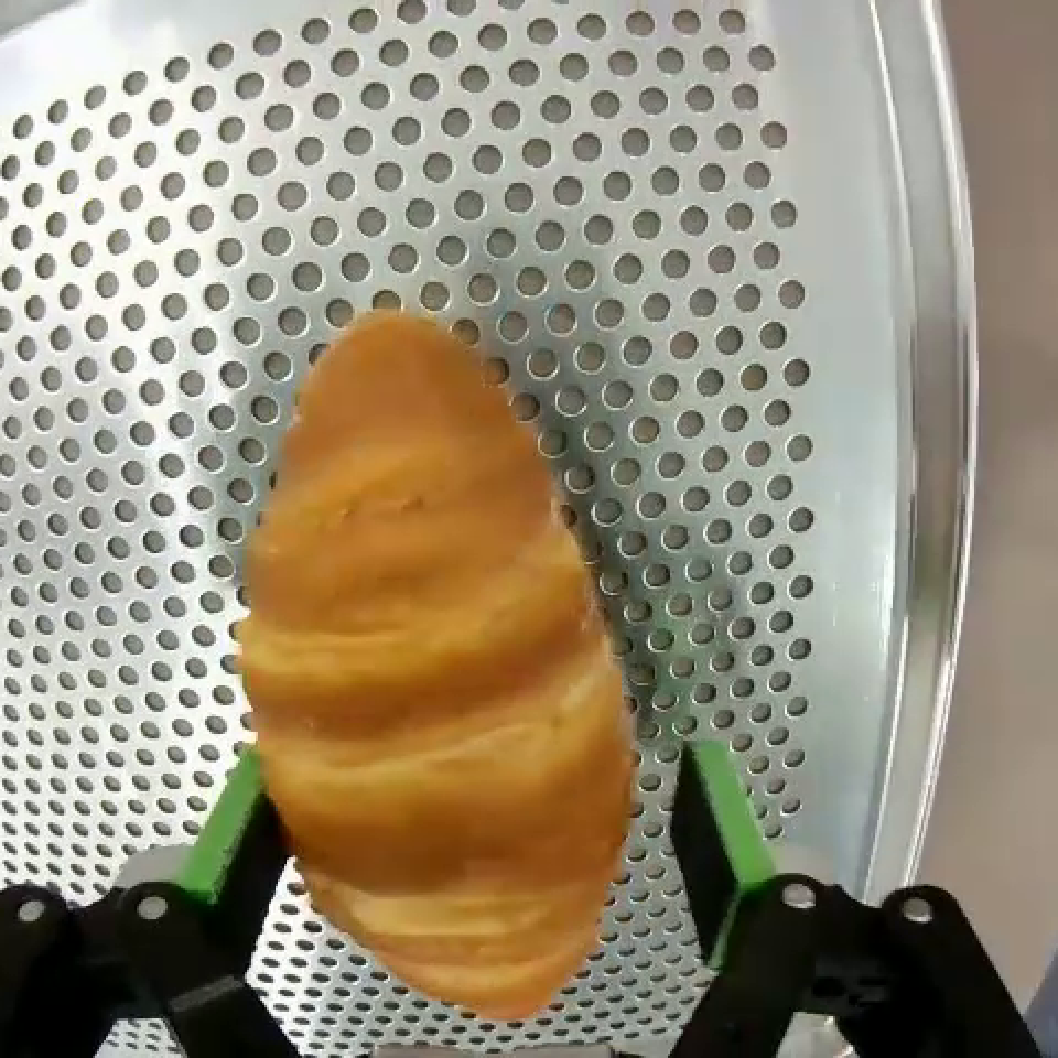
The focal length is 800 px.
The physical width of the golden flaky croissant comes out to 5.6 cm.
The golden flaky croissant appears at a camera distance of 10.8 cm.
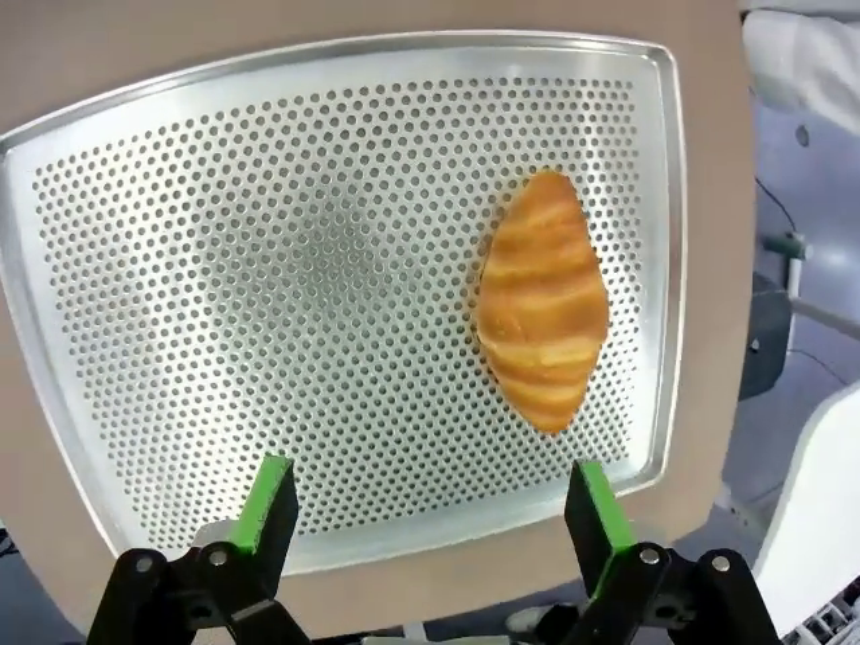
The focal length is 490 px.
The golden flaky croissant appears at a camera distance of 22.9 cm.
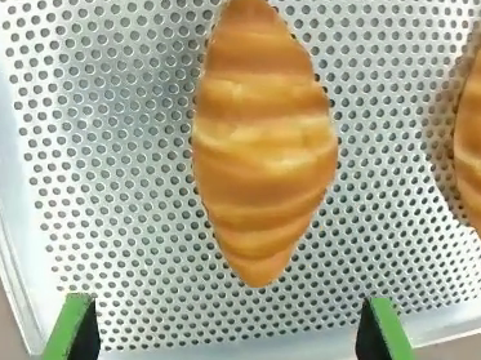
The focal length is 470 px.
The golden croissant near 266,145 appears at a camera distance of 19.5 cm.
